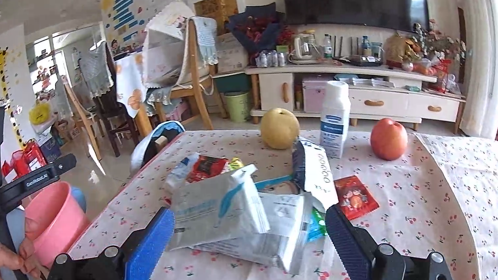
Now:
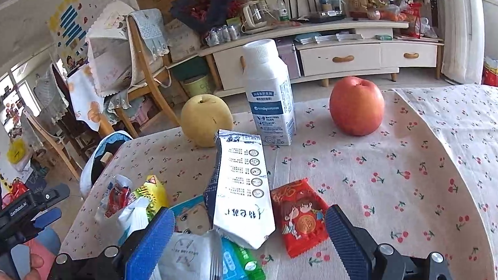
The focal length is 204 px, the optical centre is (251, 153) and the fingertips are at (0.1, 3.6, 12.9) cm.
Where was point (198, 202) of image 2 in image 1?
[282, 181]
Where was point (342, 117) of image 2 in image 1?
[378, 145]
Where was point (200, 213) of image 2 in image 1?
[285, 187]
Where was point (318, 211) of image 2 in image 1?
[363, 195]
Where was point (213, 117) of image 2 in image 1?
[289, 127]
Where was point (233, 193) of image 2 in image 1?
[314, 175]
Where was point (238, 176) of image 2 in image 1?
[315, 166]
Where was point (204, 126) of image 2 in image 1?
[280, 131]
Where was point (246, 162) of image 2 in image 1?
[318, 160]
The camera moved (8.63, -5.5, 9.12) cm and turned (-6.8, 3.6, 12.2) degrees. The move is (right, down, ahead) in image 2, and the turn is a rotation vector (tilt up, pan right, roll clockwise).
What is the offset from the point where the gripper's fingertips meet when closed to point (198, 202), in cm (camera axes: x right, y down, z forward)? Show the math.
In image 1: (282, 181)
Lens distortion: small
With the camera's turn undone = (282, 181) rotated by (6.8, -3.6, -12.2) degrees = (271, 151)
Shift in x = 271 - 198 = 73 px
Pixels from centre = 271 - 251 = 20 px
Depth = (focal length * move right - pixels from centre * move ahead) / shift = (204 * 8.63 - 20 * 9.12) / 73 = (1760.52 - 182.4) / 73 = 1578.12 / 73 = 21.6 cm
Right of the camera: about -5.9 cm
Down from the camera: about 5.4 cm
From the fingertips = (right, down, depth) - fingertips = (-5.9, 5.4, 21.6) - (0.1, 3.6, 12.9) = (-6.0, 1.8, 8.7) cm
Is that point where the fingertips would close? no
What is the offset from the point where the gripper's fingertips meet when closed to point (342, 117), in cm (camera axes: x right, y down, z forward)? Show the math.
In image 1: (378, 145)
Lens distortion: too large to triangulate
Depth by eye: about 23.8 cm
Right of the camera: about 11.6 cm
Down from the camera: about -4.6 cm
From the fingertips = (right, down, depth) - fingertips = (11.6, -4.6, 23.8) - (0.1, 3.6, 12.9) = (11.5, -8.2, 10.9) cm
Is that point where the fingertips would close? no
